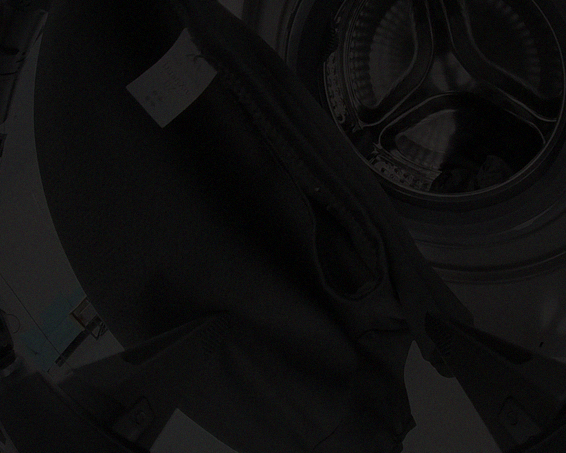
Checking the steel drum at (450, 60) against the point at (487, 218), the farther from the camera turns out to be the steel drum at (450, 60).
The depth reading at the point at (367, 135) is 0.452 m.
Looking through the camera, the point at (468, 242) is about 0.181 m away.
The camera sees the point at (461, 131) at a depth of 0.313 m.
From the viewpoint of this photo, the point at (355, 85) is 0.417 m away.
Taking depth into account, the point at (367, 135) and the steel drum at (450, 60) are 0.251 m apart.
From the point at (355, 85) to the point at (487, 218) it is 0.424 m.
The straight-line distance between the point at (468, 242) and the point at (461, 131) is 0.302 m.
